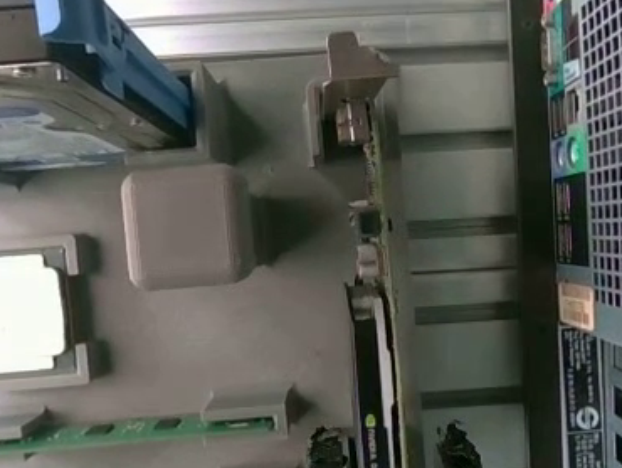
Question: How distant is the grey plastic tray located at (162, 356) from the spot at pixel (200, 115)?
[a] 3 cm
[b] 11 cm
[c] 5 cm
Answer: [b] 11 cm

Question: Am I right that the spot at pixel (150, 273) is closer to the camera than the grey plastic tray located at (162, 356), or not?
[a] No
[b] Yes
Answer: [b] Yes

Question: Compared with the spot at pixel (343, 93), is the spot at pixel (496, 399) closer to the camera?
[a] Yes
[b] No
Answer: [b] No

